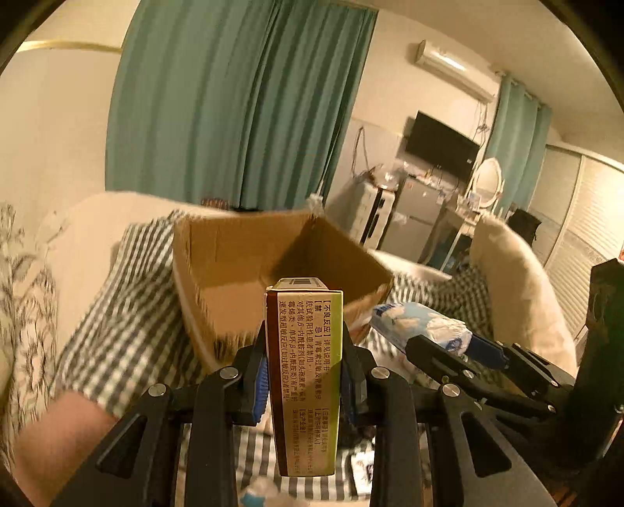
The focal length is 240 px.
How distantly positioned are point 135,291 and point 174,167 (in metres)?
0.958

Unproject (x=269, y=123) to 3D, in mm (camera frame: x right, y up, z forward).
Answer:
(-305, 1306, 1887)

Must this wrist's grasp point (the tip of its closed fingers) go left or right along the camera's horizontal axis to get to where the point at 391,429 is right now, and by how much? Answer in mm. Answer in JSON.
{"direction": "right", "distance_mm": 25}

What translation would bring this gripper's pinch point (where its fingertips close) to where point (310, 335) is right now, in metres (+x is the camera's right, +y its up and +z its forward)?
(0.003, 0.009, -0.041)

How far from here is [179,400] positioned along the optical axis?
0.226 ft

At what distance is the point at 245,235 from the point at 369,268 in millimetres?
206

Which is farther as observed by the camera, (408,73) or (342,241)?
(408,73)

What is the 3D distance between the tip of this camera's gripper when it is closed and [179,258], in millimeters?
206

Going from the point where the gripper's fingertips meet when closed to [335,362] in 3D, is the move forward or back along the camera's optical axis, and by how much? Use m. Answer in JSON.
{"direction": "back", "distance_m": 0.040}

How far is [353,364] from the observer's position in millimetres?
83

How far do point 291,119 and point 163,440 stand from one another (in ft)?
7.467

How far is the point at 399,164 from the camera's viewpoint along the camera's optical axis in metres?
1.959

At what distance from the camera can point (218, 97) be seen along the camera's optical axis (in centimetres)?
112.6

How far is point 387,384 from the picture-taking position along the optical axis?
7.0 centimetres

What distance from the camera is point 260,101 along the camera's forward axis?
1774mm

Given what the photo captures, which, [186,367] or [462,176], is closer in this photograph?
[186,367]

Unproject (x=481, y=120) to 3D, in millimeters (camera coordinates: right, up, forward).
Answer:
(1883, 1544, 1644)

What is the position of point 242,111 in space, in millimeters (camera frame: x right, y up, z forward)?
(-525, 1352, 1724)

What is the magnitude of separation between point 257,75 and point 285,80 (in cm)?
26.5

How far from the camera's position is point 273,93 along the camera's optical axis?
1.751 meters

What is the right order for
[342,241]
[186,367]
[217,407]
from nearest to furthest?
[217,407] < [186,367] < [342,241]

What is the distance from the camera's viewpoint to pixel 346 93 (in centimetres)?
170.1

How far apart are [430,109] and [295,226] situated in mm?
2251

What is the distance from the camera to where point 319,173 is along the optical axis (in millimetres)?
2067

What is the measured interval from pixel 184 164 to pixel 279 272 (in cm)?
100.7

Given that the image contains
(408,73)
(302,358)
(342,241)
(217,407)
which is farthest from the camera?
(408,73)

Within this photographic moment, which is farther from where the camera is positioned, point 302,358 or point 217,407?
point 302,358
